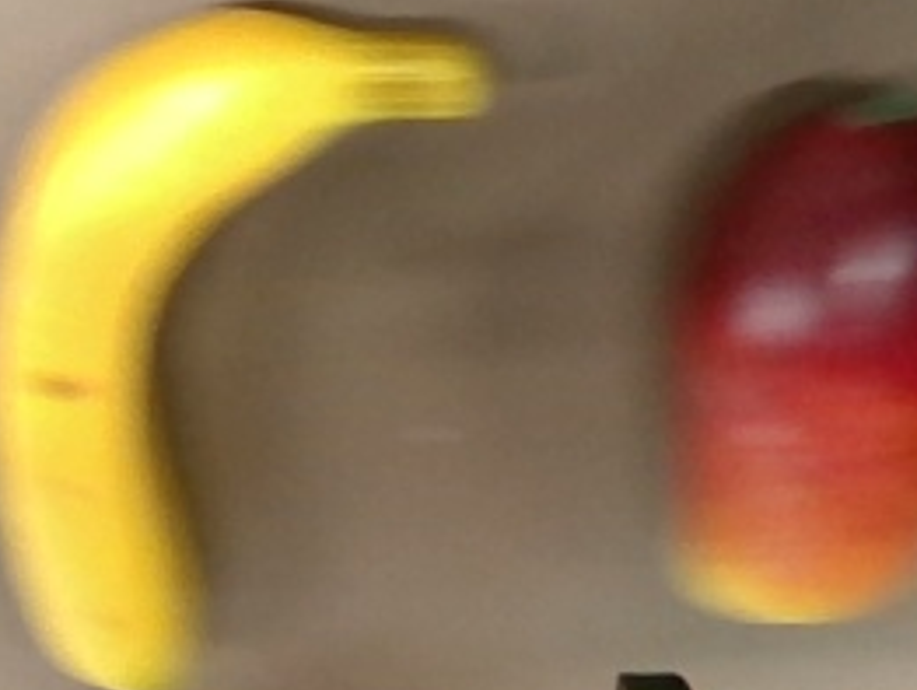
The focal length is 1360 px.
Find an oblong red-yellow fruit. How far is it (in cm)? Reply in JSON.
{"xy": [838, 285], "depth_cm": 24.7}
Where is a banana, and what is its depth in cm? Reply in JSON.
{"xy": [208, 110], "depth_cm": 26.5}
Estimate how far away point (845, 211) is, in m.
0.246
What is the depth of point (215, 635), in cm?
36.2
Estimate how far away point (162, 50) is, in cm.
27.4
